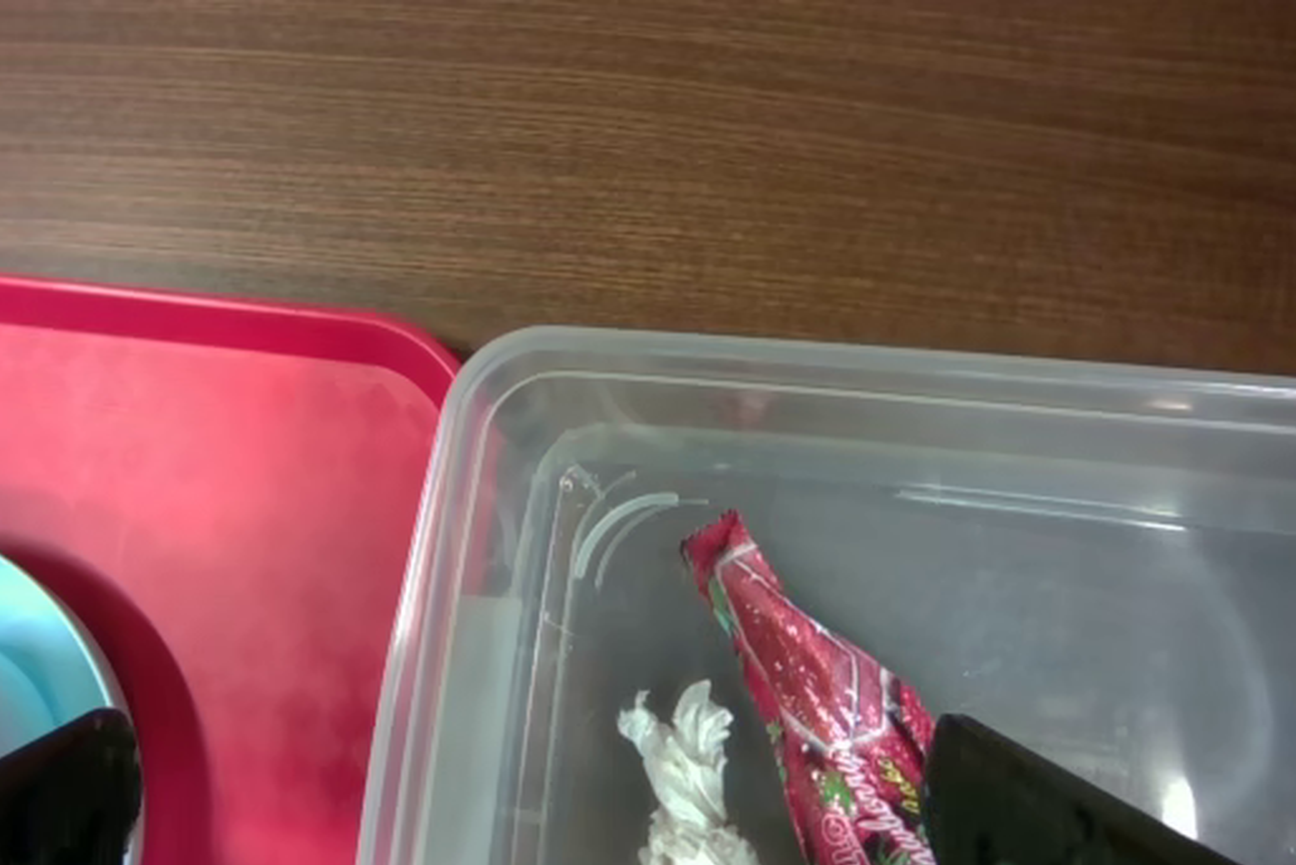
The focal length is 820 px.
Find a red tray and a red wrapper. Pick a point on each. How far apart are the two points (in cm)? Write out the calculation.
Red tray: at (165, 440), depth: about 27.2 cm
Red wrapper: at (848, 719), depth: about 21.3 cm
Offset in the image plane: about 21.8 cm
Depth offset = 27.2 - 21.3 = 5.9 cm
Distance = sqrt(offset in the image plane^2 + depth offset^2) = sqrt(21.8^2 + 5.9^2) = 22.6 cm
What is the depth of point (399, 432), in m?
0.261
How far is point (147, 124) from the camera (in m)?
0.296
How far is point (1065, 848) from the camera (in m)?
0.071
